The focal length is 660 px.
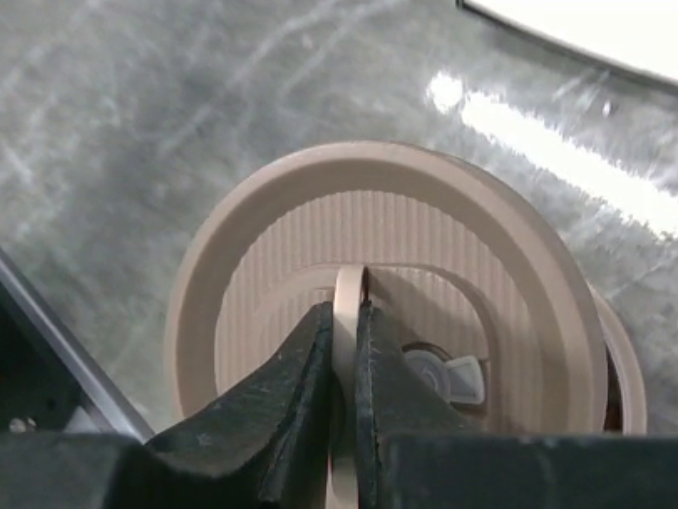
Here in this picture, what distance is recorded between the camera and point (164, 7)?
15.74 inches

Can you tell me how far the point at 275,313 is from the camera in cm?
16.9

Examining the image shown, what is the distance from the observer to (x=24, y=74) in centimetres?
46.2

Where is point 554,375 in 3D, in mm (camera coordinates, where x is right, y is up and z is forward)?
(49, -28, 148)

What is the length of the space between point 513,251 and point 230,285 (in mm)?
73

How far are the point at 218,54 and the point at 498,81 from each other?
16.7 cm

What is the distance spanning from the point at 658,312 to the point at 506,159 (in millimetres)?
87

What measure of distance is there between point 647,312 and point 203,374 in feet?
0.544

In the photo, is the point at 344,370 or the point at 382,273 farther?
the point at 382,273

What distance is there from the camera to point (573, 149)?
0.265 m

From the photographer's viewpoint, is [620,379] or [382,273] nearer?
[382,273]

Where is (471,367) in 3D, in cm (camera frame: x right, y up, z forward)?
(3.1, -2.7, 15.5)

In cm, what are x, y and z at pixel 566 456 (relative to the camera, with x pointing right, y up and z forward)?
(1.2, -1.0, 3.3)

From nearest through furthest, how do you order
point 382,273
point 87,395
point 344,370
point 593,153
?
point 344,370
point 382,273
point 593,153
point 87,395

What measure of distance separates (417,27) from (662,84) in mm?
118

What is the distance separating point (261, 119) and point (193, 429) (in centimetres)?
28.5

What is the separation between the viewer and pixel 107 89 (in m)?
0.415

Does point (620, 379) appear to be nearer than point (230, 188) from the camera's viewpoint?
Yes

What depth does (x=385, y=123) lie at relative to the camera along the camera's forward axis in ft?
1.020

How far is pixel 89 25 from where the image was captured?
433 mm

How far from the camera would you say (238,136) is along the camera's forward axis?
0.355m

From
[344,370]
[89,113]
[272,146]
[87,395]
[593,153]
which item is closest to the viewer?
[344,370]

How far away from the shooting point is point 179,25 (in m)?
0.390
